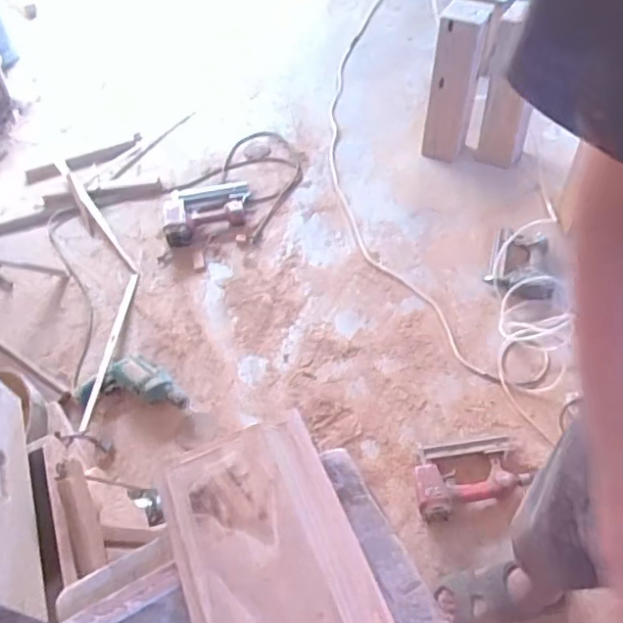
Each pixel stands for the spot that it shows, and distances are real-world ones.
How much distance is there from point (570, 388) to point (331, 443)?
1.911ft

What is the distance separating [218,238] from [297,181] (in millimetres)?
352

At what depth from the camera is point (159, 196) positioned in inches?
70.67

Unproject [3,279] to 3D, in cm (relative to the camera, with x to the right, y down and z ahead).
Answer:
(-89.8, -9.3, 164.7)

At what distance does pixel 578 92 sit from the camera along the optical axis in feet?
0.868

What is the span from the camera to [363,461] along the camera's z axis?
4.202 ft

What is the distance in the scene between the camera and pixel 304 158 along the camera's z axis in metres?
1.921

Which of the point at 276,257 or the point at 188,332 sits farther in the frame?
the point at 276,257

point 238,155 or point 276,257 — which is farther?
point 238,155

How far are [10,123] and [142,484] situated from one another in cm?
151.6

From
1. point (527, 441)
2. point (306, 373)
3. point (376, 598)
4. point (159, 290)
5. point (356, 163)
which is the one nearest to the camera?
point (376, 598)

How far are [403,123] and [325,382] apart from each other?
103.9 centimetres

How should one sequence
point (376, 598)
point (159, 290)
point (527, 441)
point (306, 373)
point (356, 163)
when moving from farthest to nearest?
point (356, 163) > point (159, 290) > point (306, 373) > point (527, 441) > point (376, 598)

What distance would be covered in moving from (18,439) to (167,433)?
23.59 inches

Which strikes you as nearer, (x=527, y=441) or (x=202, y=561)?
(x=202, y=561)

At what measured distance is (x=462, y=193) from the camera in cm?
178.1

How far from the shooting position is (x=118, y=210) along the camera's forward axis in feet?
5.762

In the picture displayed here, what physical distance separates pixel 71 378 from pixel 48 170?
2.724ft

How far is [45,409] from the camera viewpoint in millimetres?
1288

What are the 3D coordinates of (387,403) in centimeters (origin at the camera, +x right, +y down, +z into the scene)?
(18.4, 22.2, 136.9)

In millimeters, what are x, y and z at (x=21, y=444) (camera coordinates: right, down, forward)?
(-410, 187, 798)

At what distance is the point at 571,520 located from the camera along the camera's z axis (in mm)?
592

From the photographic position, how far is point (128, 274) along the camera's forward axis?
1637mm
